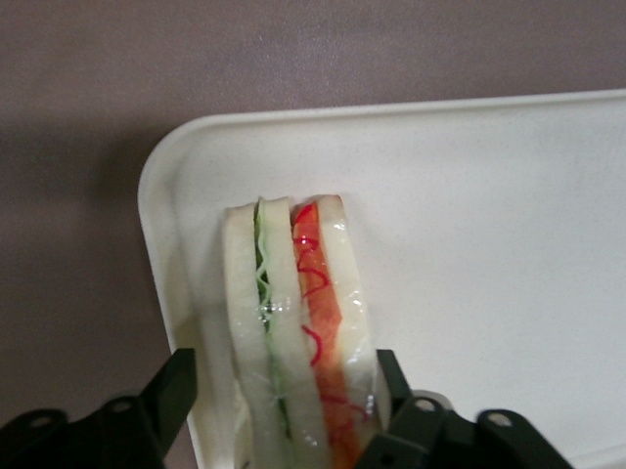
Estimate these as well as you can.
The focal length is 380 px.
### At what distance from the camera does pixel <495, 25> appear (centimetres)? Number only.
16.3

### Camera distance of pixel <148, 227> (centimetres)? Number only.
15.3

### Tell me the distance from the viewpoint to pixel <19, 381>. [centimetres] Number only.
16.7

